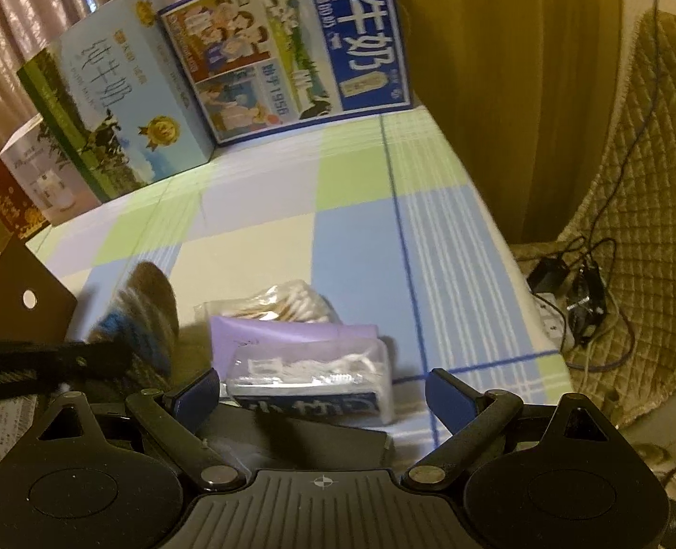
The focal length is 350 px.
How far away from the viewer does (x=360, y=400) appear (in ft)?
0.543

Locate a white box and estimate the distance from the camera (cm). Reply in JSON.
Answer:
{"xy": [40, 173], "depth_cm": 39.5}

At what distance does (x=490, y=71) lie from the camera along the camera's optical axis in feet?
1.566

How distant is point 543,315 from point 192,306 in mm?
509

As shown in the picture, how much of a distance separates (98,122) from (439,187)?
0.439 meters

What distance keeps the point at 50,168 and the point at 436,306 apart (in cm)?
56.9

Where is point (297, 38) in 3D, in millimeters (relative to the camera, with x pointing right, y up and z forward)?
(-46, 285, 354)

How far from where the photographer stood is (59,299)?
300 millimetres

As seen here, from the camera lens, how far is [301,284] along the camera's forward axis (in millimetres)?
245

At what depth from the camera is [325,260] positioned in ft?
0.947

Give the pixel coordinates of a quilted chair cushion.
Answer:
[646,197]

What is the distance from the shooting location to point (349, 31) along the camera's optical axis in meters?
0.347

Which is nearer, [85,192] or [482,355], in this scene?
[482,355]

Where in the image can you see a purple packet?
(286, 334)

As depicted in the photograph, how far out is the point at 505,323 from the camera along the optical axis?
218mm

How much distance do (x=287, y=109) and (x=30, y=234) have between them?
1.769 feet

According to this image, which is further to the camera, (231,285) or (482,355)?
(231,285)

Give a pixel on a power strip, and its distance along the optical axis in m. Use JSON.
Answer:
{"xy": [552, 319], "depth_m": 0.497}

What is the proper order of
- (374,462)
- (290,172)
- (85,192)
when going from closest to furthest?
(374,462) < (290,172) < (85,192)

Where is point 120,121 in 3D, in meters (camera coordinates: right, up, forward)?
(-0.287, 0.208, 0.373)

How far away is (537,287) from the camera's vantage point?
0.524 metres

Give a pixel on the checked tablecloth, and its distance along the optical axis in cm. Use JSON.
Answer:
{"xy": [362, 225], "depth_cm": 30.5}
